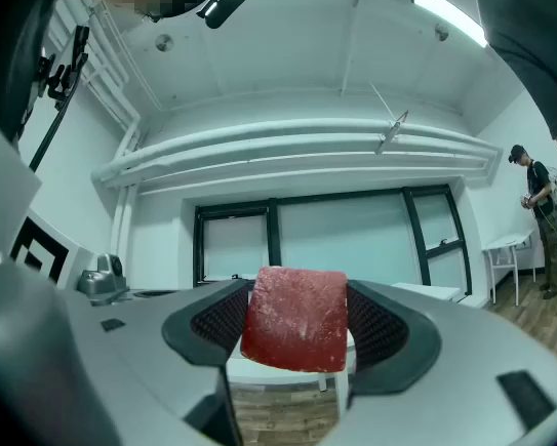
lens-to-meat at column 296, row 321 distance: 0.09 metres
depth to the spot at column 348, row 83: 1.53 metres
shallower of the spot at column 287, row 153 and the spot at column 262, row 170: the spot at column 287, row 153
